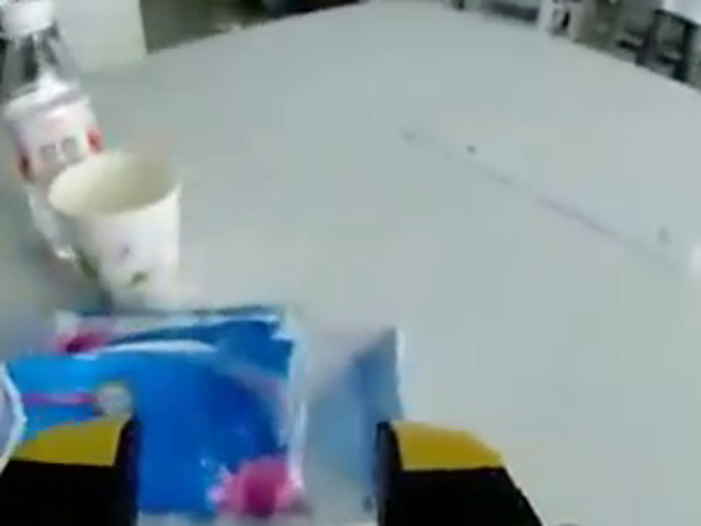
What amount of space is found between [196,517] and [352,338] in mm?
130

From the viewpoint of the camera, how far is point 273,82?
566 millimetres

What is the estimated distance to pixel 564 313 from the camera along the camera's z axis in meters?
0.29

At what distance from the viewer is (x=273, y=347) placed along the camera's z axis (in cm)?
19.8

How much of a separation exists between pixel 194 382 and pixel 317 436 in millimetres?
60

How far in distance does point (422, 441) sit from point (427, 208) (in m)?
0.29

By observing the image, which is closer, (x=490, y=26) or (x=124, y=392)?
(x=124, y=392)

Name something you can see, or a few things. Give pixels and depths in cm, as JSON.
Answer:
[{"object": "cup", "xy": [119, 222], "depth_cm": 21.5}, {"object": "packet", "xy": [178, 420], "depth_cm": 20.0}]

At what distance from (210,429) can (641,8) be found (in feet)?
9.30

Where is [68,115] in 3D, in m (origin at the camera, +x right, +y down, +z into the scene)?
(-0.162, -0.085, 0.243)

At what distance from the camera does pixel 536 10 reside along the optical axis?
7.098 feet

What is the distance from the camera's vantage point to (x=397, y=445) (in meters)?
0.10

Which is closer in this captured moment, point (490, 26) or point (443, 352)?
point (443, 352)

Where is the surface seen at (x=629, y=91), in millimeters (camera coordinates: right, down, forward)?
(439, -237, 633)

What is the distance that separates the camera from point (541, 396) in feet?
0.81

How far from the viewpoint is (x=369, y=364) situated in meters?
0.24

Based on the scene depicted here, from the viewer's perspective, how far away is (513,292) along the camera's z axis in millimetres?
307

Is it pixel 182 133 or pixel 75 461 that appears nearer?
pixel 75 461
